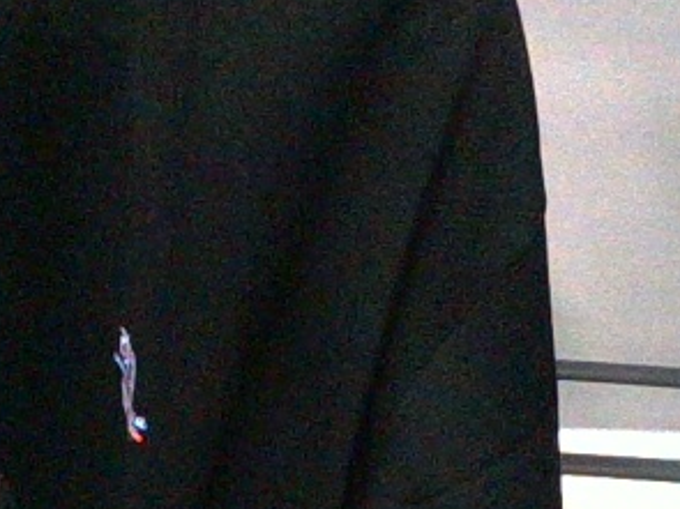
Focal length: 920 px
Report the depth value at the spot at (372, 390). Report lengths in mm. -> 309mm or so.
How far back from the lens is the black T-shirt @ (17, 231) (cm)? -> It's 27.1cm away.
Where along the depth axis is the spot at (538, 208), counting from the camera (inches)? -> About 11.6in.
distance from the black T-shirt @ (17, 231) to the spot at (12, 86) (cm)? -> The distance is about 4.4cm.
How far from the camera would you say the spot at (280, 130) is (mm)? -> Looks like 262mm.
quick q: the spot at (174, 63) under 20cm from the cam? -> nope
